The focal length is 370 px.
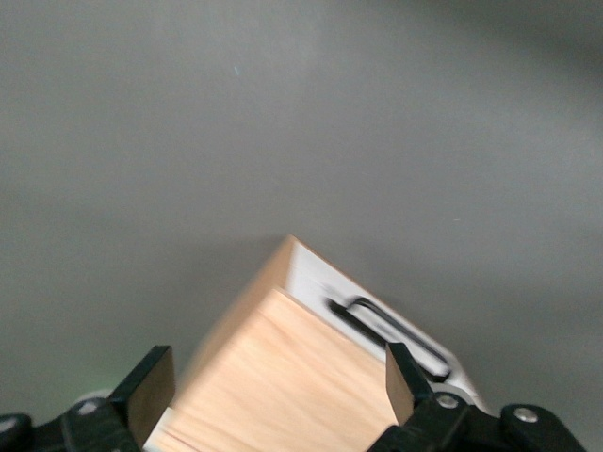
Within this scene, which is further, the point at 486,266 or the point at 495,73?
the point at 486,266

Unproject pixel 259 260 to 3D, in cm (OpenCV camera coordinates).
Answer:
(-7.2, 4.9, 59.2)

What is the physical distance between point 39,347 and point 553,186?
0.903 meters

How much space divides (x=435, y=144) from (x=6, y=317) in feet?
2.550

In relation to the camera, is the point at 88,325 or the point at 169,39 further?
the point at 88,325

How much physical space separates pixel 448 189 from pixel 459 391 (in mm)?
284

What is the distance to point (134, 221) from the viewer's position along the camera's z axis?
58.2cm

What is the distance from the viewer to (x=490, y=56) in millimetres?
499

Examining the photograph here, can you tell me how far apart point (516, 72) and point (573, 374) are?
515 mm

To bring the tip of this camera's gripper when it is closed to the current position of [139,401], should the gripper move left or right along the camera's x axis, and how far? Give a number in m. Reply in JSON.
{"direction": "left", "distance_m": 0.044}

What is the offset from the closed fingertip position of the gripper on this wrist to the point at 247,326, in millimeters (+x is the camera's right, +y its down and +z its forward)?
(-51, 41, 227)

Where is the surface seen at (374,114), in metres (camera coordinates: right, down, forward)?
(0.101, -0.167, 0.525)

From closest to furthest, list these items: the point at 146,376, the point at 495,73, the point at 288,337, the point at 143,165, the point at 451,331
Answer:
the point at 146,376
the point at 288,337
the point at 495,73
the point at 143,165
the point at 451,331

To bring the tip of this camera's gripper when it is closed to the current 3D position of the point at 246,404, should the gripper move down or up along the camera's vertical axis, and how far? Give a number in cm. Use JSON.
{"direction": "down", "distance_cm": 13.8}

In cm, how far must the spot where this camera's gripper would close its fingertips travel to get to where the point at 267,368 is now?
25.6

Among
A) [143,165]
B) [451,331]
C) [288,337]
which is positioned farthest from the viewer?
[451,331]

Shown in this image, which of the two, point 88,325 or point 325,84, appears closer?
point 325,84

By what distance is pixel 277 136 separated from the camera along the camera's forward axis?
21.20 inches

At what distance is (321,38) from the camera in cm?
50.1

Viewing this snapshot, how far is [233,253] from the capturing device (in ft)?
1.936

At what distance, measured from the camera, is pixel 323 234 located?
576 millimetres

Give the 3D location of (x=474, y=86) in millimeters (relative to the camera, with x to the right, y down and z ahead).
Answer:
(239, -203, 510)

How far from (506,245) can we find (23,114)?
2.510 ft

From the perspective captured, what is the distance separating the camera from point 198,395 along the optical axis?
414 mm

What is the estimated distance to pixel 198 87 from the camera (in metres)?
0.523

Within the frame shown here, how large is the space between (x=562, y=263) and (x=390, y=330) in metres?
0.332

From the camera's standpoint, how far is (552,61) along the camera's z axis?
1.631ft
